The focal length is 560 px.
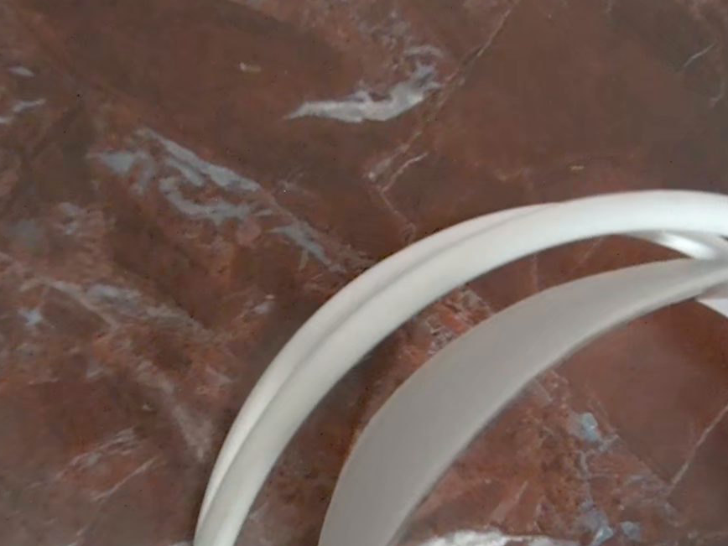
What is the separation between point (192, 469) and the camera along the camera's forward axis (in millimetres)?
126

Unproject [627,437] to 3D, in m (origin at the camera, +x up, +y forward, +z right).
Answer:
(-0.042, 0.162, 0.071)

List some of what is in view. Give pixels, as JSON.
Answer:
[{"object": "white headband", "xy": [371, 445]}]

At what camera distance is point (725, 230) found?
10.1 cm

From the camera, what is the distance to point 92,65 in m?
0.115

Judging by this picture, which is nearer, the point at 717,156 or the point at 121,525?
the point at 121,525

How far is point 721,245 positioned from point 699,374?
70 millimetres

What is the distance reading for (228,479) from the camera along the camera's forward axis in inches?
4.51

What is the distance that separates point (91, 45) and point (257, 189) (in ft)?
0.146

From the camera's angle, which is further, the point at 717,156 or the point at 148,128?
the point at 717,156

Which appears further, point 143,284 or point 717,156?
point 717,156

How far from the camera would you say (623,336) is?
0.523ft

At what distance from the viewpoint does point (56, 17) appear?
11.2 centimetres

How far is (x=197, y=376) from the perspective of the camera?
0.411ft

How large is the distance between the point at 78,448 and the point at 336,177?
0.268ft

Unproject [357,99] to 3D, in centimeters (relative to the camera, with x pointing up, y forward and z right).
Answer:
(3.7, 13.3, -0.2)

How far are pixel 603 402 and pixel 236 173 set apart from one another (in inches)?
4.40

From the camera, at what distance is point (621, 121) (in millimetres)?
155
